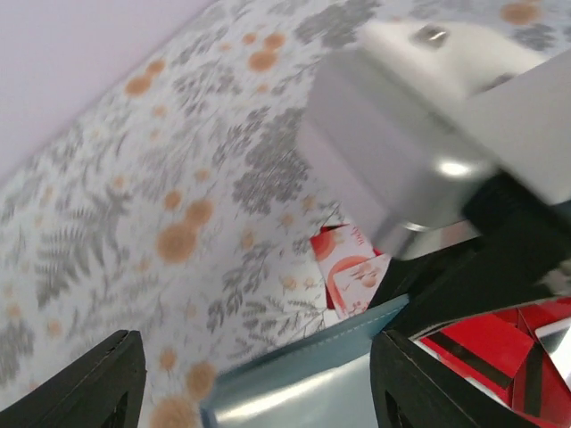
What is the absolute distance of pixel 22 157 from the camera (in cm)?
49.0

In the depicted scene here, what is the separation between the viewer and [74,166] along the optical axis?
477 mm

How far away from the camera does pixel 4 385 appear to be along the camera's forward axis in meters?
0.353

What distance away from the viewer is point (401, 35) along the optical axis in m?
0.076

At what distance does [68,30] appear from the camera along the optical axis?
0.453 meters

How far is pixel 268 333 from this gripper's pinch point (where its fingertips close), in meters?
0.268

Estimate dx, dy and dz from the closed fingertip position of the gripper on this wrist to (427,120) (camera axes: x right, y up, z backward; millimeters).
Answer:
(30, 50, 28)

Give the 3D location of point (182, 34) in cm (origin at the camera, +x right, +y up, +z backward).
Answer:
(-15.9, 27.5, -57.6)

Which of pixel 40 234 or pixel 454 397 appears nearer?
pixel 454 397

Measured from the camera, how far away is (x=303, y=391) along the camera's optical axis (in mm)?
169

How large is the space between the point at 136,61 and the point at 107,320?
38.3cm

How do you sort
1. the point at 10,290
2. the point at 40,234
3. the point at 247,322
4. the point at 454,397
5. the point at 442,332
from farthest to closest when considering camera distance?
the point at 40,234 > the point at 10,290 > the point at 247,322 > the point at 442,332 > the point at 454,397

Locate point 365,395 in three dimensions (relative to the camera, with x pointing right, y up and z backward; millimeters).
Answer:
(38, -88, -190)

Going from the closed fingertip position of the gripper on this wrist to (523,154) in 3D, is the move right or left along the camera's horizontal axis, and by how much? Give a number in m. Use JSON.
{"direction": "right", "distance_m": 0.043}

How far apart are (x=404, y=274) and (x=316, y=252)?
0.239 metres

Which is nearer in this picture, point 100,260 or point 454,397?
point 454,397

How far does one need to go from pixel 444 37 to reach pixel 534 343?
321 mm

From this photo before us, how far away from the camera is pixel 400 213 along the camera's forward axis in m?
0.073

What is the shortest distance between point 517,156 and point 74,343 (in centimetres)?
41.5

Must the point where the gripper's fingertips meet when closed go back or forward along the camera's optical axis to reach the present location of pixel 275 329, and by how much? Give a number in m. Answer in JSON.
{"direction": "forward", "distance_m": 0.258}

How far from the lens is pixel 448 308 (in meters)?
0.132

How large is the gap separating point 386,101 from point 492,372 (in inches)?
12.54

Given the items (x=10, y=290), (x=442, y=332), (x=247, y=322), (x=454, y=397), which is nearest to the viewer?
(x=454, y=397)

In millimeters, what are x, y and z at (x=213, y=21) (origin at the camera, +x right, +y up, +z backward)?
(-111, 294, -580)

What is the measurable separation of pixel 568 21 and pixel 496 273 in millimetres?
524

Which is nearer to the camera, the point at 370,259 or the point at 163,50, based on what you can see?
the point at 370,259

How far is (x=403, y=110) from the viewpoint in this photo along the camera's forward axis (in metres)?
0.069
